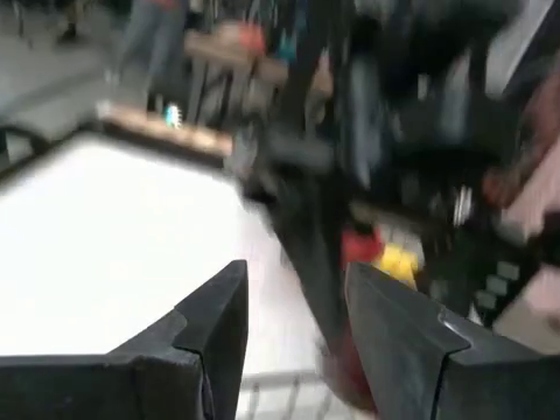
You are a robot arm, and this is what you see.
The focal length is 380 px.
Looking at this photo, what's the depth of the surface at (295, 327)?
Depth: 0.456 m.
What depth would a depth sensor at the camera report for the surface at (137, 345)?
0.060 m.
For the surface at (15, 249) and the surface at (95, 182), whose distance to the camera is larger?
The surface at (95, 182).
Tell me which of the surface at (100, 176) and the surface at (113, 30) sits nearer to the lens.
The closer one is the surface at (100, 176).
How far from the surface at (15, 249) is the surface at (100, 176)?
It's about 0.208 m.
